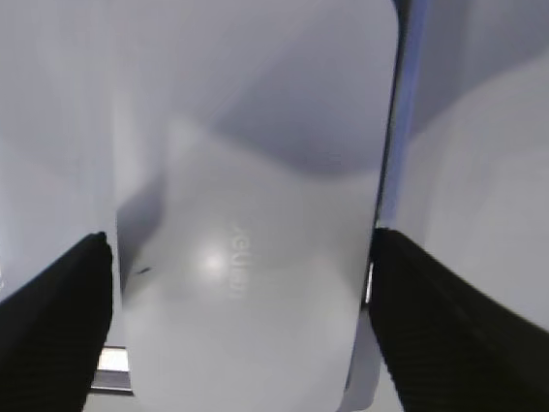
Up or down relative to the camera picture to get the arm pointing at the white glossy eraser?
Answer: Up
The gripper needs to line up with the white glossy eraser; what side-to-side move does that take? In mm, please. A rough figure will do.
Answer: Right: 3 mm
